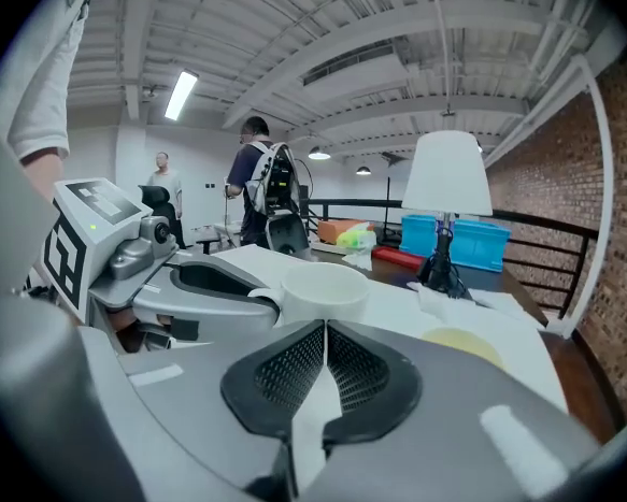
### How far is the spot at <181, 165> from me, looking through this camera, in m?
2.598 m.

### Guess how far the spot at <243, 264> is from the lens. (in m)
0.329 m.

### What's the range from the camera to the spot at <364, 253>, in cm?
56.5 cm.

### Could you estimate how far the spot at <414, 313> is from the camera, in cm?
26.7 cm.

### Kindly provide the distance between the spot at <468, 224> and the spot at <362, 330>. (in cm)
61.3 cm.

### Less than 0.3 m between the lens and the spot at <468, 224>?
No.

